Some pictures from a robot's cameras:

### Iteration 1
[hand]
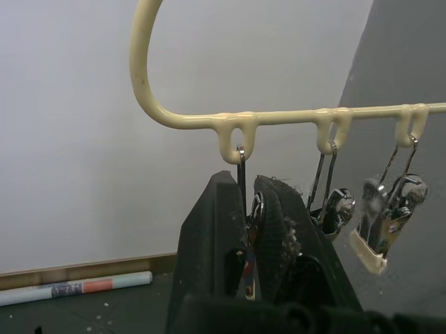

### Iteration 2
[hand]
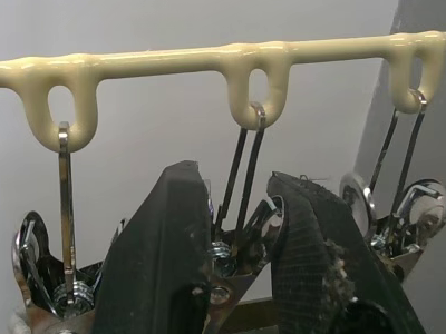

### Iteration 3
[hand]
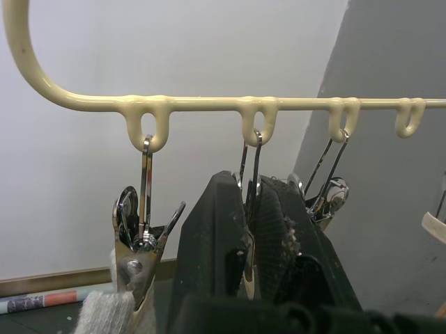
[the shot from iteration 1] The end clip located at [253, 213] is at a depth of 0.091 m.
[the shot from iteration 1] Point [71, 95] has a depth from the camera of 0.565 m.
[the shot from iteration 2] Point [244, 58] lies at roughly 0.128 m from the camera.
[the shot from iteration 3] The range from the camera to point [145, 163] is 0.139 m.
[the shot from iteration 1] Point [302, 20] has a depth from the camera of 0.618 m.
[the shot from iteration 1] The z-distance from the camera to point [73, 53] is 0.518 m.
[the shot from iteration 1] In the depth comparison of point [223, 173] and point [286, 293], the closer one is point [286, 293].
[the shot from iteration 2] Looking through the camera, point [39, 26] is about 0.512 m away.
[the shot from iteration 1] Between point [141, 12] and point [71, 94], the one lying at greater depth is point [71, 94].
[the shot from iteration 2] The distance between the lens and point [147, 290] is 0.063 m.
